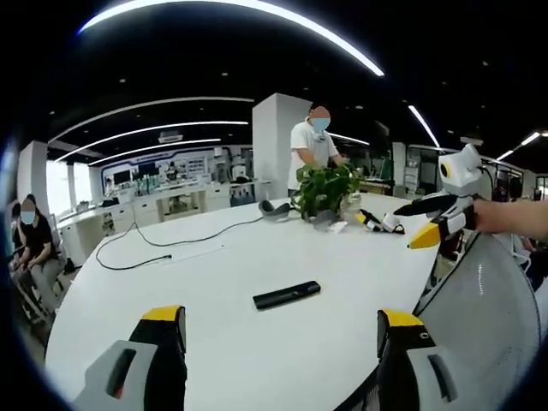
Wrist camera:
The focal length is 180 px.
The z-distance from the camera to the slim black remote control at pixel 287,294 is 14.3 inches.
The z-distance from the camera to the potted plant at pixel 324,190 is 31.8 inches.
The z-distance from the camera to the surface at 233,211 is 43.8 inches.
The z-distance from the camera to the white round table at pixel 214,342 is 9.7 inches.
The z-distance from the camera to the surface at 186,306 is 12.8 inches.
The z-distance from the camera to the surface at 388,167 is 63.5 inches.
